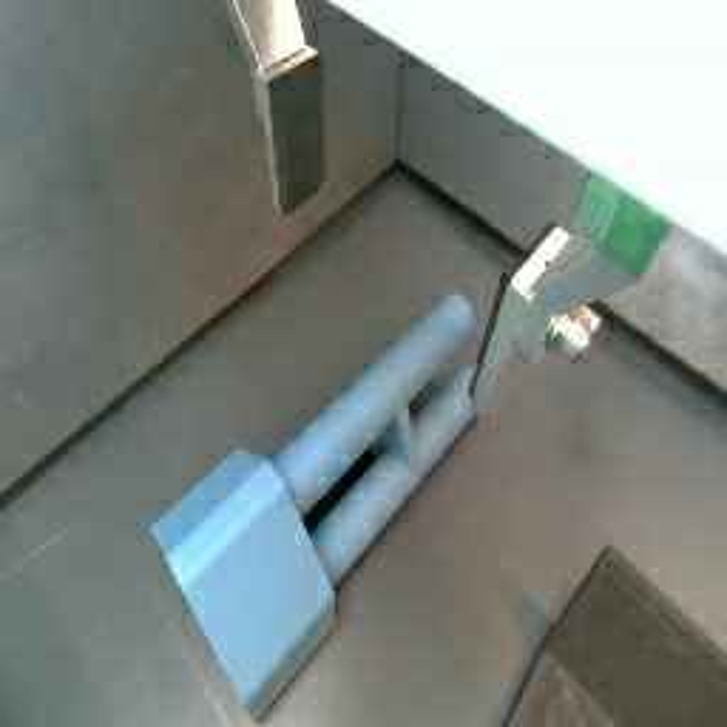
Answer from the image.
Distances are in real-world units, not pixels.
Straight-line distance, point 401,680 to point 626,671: 8.3 cm.
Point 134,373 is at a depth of 23.3 cm.
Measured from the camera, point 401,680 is 17.8 cm away.
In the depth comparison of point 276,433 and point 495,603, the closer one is point 495,603.
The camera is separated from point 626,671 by 16.3 cm.
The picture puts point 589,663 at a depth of 16.9 cm.
